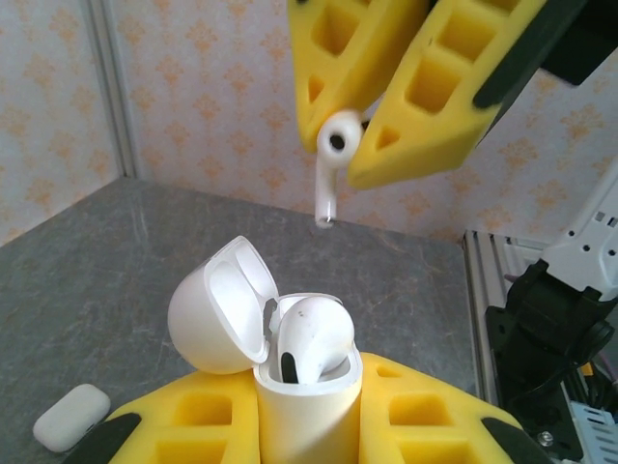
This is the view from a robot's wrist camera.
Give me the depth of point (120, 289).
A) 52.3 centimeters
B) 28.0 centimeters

A

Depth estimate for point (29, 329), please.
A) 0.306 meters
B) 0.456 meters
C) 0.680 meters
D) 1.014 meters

B

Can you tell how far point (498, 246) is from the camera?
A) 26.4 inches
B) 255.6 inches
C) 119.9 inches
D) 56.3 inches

A

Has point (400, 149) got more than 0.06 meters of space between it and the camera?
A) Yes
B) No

A

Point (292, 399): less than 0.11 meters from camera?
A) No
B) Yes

B

